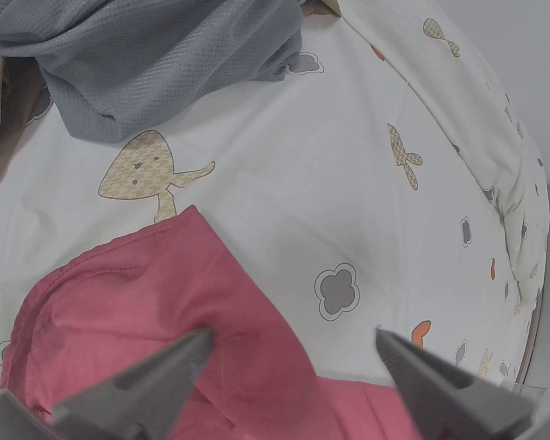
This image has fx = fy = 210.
<question>For this photo, is the spot at (421, 263) or the spot at (243, 158) closer to the camera?
1. the spot at (243, 158) 2. the spot at (421, 263)</question>
<answer>1. the spot at (243, 158)</answer>
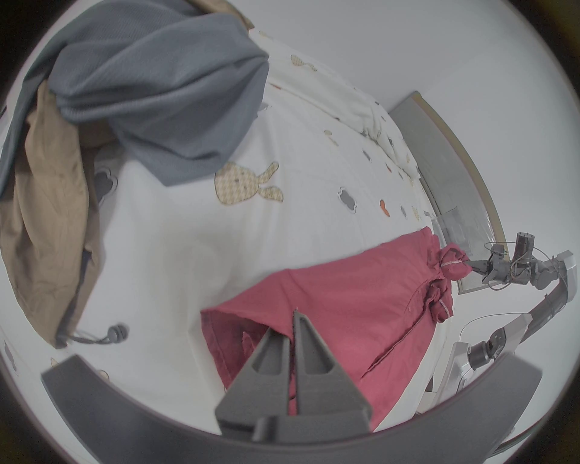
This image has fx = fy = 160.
<question>For this photo, is the spot at (320, 193) or the spot at (194, 279) closer to the camera?
1. the spot at (320, 193) 2. the spot at (194, 279)</question>
<answer>2. the spot at (194, 279)</answer>
